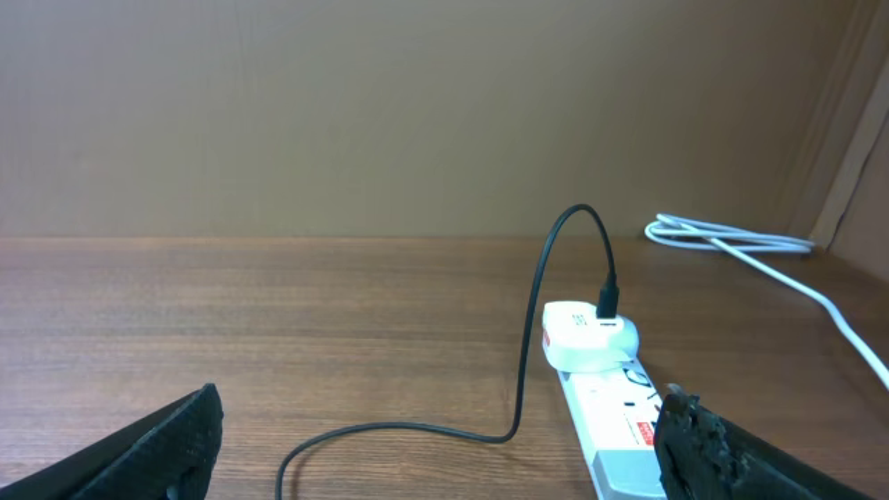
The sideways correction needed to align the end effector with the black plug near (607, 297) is 13.0 centimeters to the right.
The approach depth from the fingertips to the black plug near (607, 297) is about 23.5 centimeters.
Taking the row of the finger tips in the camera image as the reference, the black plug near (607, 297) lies above it.
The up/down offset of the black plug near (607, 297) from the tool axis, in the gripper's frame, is 11.0 centimeters down.
